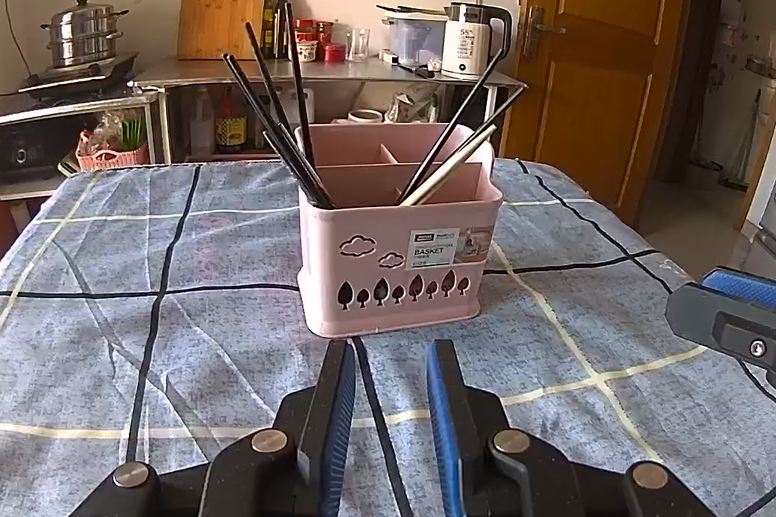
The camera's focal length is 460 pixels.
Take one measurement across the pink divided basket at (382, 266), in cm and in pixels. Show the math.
True size ≈ 17.4 cm
Opposite edges: (400, 124), (400, 328)
Size in the image = 328 − 124 = 204 px
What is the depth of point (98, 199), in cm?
51.3
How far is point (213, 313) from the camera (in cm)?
35.7
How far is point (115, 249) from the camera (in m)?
0.421
